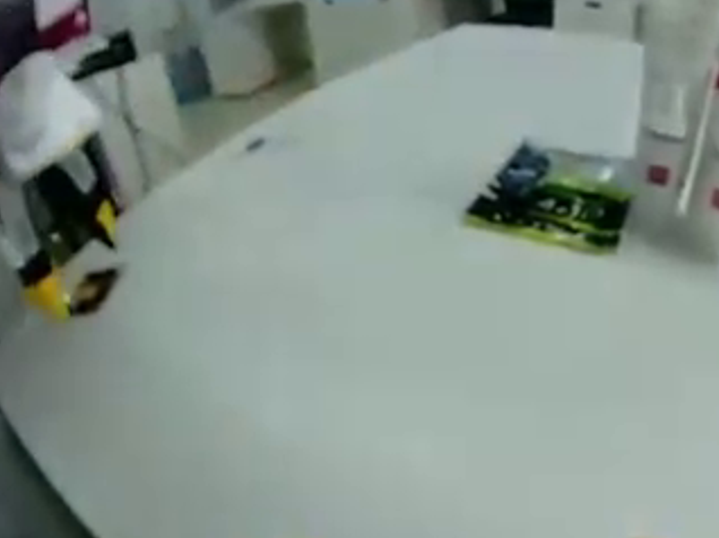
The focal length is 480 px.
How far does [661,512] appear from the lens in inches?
5.93

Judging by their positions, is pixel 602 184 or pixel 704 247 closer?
pixel 704 247

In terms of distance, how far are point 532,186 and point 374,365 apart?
0.214 meters

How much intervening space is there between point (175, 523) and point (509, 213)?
30.1 cm

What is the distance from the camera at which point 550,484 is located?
176 millimetres

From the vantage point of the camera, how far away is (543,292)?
273mm

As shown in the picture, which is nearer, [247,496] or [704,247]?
[247,496]

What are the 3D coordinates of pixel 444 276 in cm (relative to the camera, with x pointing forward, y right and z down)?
(30.2, 5.4, 0.5)

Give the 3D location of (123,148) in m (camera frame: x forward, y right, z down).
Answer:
(1.746, -0.991, -0.518)

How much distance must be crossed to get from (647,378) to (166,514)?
0.850ft

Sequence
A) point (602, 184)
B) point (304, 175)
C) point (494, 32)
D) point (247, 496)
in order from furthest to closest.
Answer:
1. point (494, 32)
2. point (304, 175)
3. point (602, 184)
4. point (247, 496)

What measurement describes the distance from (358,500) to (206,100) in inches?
163.22

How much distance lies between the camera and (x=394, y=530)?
176 millimetres

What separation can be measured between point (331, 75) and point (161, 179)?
1.433m

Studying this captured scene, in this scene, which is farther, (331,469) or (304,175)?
(304,175)

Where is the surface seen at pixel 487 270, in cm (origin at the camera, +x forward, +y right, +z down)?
(30.1, 8.2, 0.0)

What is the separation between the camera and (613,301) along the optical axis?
256 millimetres

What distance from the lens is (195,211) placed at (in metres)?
0.457

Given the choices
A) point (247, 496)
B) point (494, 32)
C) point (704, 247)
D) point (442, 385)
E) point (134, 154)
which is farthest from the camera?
point (134, 154)

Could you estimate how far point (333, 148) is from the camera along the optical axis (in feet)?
1.677

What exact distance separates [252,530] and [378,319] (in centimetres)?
14.1

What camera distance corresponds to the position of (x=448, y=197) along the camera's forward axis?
383 mm

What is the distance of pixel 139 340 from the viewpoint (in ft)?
1.035
